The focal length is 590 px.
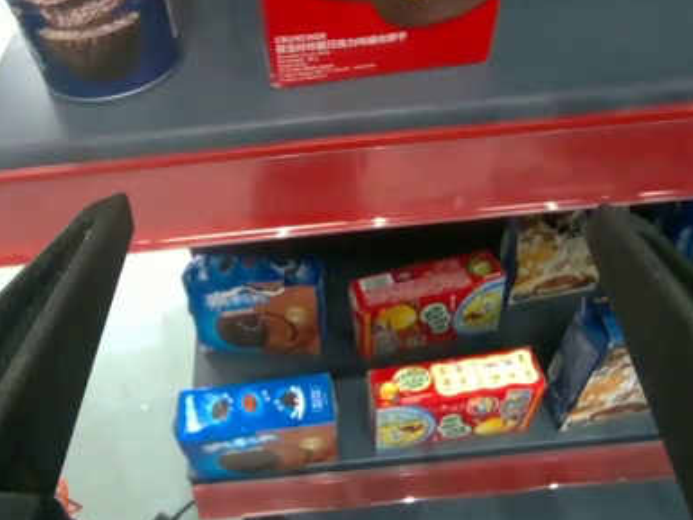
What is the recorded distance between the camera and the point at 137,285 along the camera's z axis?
4.689 feet

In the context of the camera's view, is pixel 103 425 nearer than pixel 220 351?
No

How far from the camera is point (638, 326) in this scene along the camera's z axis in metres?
0.111

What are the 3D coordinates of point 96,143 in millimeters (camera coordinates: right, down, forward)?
(-104, -49, 239)

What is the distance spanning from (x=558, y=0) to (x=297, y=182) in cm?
16.4

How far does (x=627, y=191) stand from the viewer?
26.4 cm

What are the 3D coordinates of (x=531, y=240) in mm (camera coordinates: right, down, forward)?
(187, -20, 606)

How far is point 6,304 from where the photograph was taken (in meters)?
0.090

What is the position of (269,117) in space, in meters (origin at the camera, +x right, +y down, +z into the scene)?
(-0.032, -0.059, 0.244)

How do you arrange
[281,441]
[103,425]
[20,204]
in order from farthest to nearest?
[103,425], [281,441], [20,204]

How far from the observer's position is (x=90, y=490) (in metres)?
1.151

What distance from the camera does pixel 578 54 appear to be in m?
0.264

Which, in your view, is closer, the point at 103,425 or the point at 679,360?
the point at 679,360

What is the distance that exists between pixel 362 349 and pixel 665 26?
1.392 ft

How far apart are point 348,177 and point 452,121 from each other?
0.049 meters

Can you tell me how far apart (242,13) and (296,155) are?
109 mm

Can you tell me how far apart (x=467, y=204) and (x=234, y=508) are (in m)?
0.432

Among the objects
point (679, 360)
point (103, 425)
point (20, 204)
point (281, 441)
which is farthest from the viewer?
point (103, 425)

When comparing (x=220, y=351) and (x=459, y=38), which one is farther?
(x=220, y=351)

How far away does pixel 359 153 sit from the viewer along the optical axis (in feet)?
0.795

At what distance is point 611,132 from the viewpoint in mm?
248

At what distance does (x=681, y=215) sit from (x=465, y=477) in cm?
34.2

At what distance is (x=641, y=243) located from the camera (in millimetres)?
114
